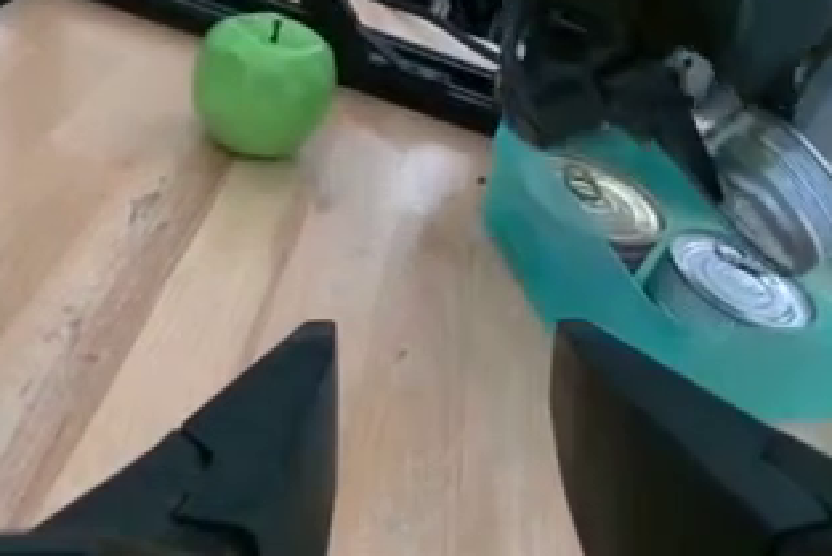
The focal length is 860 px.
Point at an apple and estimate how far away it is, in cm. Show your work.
Pixel: (267, 59)
Edge pixels: (264, 14), (264, 155)
Size in the image = 155 − 14 = 141 px
True size ≈ 7.7 cm
Depth = focal length × true size ÷ size in the image = 860 × 7.7 ÷ 141 = 47.0 cm
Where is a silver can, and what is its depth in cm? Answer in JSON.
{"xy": [716, 285], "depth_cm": 44.3}
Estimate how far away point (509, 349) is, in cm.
41.8
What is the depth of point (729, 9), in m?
0.34
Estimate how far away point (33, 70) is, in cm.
50.1
